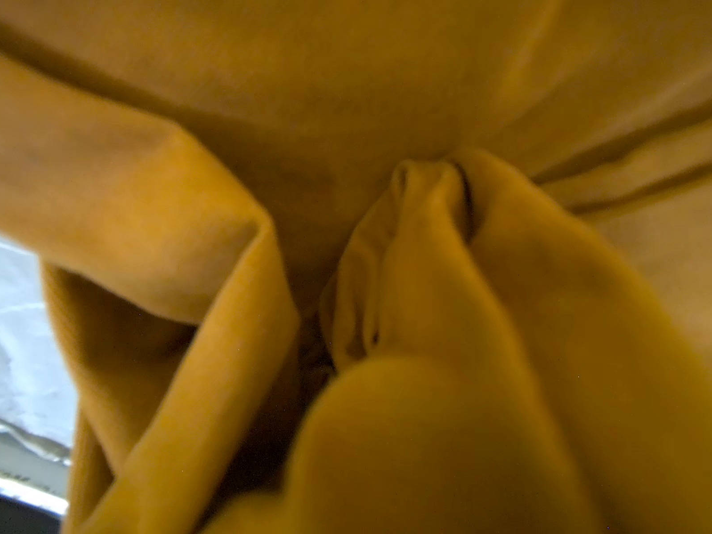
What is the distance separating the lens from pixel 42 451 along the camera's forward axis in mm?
88

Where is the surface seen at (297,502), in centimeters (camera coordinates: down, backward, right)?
(3.6, -5.0, -1.0)

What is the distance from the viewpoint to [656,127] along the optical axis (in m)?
0.072

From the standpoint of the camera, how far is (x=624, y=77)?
67mm

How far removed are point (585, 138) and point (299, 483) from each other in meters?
0.090

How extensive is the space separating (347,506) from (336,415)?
13 millimetres

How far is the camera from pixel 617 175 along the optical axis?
0.074m

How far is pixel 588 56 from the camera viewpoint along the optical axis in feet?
0.217

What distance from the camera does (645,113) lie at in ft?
0.231

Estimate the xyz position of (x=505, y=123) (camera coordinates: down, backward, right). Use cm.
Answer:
(-3.0, -7.0, 3.3)

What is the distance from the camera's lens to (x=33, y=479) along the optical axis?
9.6 cm

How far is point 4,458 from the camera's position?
9.2 cm

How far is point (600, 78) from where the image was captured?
6.7 centimetres

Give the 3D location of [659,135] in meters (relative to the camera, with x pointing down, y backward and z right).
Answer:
(-0.028, -0.073, 0.069)
